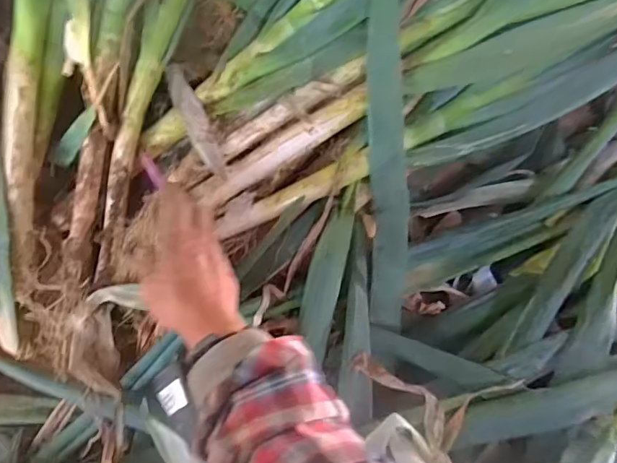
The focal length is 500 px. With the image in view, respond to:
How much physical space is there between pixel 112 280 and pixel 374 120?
1.007ft

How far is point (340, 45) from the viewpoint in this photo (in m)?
0.524

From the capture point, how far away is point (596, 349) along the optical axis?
542mm

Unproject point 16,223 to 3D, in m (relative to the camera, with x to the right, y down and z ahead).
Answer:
(-0.288, -0.008, 0.457)

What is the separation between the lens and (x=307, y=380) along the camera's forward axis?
0.949 feet

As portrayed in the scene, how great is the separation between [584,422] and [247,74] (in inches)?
18.95

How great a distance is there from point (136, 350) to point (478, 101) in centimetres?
43.6

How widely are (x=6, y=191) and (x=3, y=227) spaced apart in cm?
3.5

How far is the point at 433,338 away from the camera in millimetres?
568

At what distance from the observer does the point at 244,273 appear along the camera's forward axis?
1.706 feet

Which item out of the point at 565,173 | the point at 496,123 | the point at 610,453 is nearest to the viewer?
the point at 610,453

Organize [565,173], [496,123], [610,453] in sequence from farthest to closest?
[565,173]
[496,123]
[610,453]

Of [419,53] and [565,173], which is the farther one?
[565,173]

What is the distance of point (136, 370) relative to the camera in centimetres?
47.7

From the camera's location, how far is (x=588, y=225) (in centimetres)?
60.2

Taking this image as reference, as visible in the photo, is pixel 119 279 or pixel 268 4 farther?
pixel 268 4

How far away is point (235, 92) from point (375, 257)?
22.2 centimetres

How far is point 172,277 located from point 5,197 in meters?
0.216

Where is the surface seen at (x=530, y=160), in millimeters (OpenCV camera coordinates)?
(250, -75, 657)

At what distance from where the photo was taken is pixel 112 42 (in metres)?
0.489

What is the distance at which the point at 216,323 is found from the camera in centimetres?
34.7

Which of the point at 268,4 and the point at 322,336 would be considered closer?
the point at 322,336

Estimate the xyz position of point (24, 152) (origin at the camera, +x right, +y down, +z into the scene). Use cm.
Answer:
(-27.8, -7.7, 46.1)
